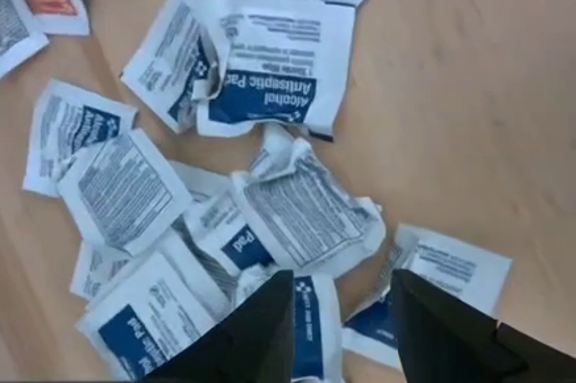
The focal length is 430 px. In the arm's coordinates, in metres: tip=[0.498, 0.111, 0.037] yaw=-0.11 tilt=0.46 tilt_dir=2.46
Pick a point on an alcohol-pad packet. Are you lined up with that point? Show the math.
Alcohol-pad packet: pixel (124, 194)
Where the gripper would land: (387, 264)
Gap right in the picture ≈ -0.099 m
Gap up in the picture ≈ 0.022 m
Picture right, in the arm's axes = (cos(yaw), sin(yaw)) = (cos(-0.11), sin(-0.11)) = (0.994, -0.110)
Picture up, in the arm's axes = (-sin(yaw), cos(yaw)) = (0.110, 0.994)
Move = gap right * picture right + gap up * picture up = -0.099 * (0.994, -0.110) + 0.022 * (0.110, 0.994) = (-0.096, 0.033) m
Goal = tip + move = (0.498, 0.111) + (-0.096, 0.033) = (0.402, 0.144) m
Distance to move = sqrt((-0.096)^2 + 0.033^2) = 0.102 m
Lined up (within 0.02 m)? 0.102 >= 0.02, so no
